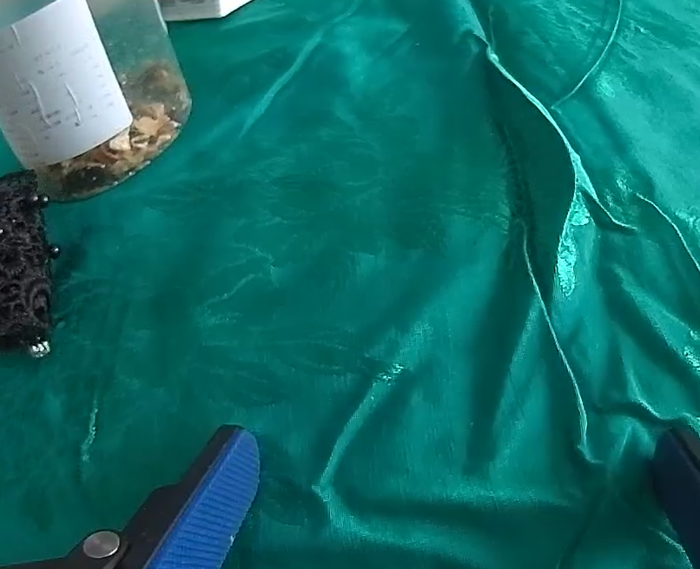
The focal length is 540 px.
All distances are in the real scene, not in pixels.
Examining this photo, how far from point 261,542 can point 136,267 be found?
99 millimetres

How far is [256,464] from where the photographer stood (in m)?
0.11

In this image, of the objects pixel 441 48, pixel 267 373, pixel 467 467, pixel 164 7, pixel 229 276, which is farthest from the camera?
pixel 164 7

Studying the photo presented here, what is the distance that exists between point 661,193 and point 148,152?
19.0 centimetres

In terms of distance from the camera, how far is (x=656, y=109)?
0.18 m

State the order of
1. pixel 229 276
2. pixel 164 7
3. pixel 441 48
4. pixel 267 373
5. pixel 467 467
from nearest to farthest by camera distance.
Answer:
pixel 467 467
pixel 267 373
pixel 229 276
pixel 441 48
pixel 164 7

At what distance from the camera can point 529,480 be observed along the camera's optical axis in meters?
0.10

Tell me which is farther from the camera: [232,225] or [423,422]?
[232,225]

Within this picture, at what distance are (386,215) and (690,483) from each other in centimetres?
11.3

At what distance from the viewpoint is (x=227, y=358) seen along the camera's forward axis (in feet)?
0.46

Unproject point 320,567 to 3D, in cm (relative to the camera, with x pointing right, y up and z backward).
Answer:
(-0.9, -6.0, -10.3)

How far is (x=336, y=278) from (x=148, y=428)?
6.6 centimetres

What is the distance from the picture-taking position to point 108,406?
137 millimetres

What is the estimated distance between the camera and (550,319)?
0.13 m

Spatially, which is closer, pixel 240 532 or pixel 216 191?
pixel 240 532

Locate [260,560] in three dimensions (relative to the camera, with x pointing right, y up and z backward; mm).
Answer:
(-22, -60, -106)

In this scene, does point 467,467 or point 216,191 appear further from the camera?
point 216,191

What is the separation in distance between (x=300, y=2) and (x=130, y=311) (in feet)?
0.69

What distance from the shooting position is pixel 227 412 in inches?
5.12

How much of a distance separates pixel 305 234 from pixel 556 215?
7.5 cm

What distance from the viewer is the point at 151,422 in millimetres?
132

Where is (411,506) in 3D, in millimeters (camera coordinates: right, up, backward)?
(12, -48, -108)

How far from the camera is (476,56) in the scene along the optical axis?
0.21 m
